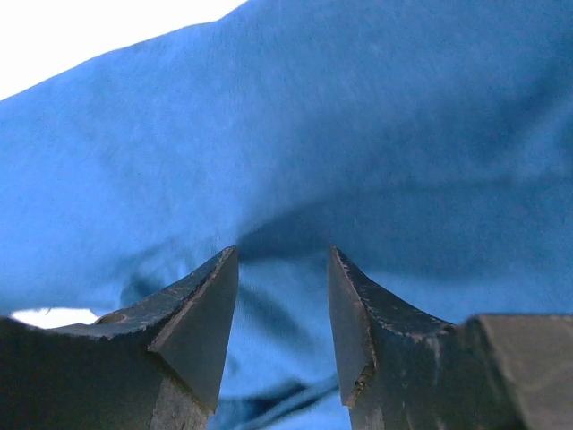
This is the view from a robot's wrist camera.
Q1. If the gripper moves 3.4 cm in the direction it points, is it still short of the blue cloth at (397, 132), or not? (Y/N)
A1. N

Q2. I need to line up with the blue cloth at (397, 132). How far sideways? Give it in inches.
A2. 1.7 to the right

